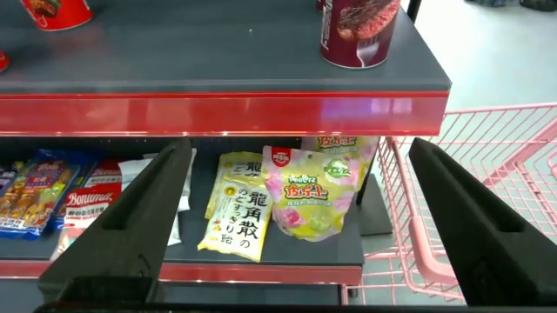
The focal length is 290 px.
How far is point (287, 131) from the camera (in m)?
0.260
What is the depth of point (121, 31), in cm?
34.2
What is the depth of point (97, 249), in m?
0.070
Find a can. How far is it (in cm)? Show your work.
Pixel: (359, 20)
Edge pixels: (321, 34), (392, 34)
Size in pixels = 392 - 321 = 71 px
Actual size: about 6.0 cm
Depth = focal length * actual size / size in pixels = 290 * 6.0 / 71 = 24.5 cm
